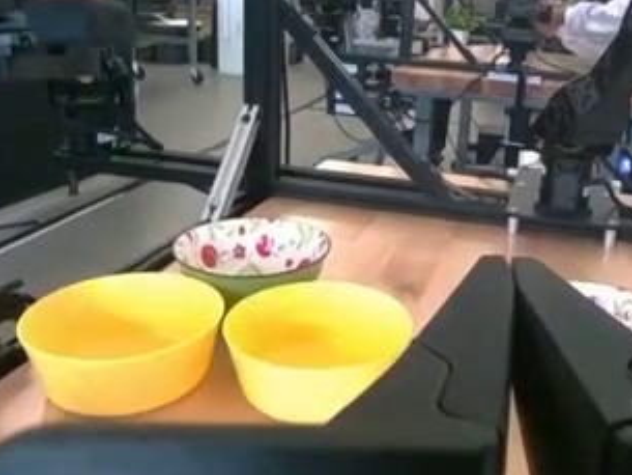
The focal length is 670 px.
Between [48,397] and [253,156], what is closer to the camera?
[48,397]

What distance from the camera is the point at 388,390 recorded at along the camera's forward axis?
63mm

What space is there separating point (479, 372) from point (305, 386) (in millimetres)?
349

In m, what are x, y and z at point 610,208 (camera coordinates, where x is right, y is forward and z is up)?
(0.331, 0.708, 0.031)

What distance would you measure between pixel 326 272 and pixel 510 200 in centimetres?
24.4

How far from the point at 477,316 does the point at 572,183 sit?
680 millimetres

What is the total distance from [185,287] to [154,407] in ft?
0.311

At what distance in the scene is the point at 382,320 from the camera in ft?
1.579

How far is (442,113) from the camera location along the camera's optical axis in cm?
188.3

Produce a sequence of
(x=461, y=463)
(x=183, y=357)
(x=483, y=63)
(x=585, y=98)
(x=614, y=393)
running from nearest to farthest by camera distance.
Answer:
(x=461, y=463), (x=614, y=393), (x=183, y=357), (x=585, y=98), (x=483, y=63)

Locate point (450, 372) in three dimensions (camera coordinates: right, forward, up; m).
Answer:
(0.013, 0.066, -0.013)

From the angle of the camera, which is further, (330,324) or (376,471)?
(330,324)

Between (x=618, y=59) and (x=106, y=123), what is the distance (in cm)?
65.0

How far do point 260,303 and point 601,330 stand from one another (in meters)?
0.429

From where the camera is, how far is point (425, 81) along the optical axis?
72.20 inches

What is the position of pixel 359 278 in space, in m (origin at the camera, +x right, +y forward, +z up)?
(0.042, 0.621, -0.037)

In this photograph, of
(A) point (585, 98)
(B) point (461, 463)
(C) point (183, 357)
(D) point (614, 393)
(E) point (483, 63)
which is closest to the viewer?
(B) point (461, 463)

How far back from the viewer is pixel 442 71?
6.002 feet

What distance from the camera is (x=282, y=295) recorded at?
504 millimetres

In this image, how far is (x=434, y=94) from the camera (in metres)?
1.837

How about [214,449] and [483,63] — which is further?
[483,63]

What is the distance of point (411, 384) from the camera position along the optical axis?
6.4 centimetres

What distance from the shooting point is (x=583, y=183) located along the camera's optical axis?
0.703 m
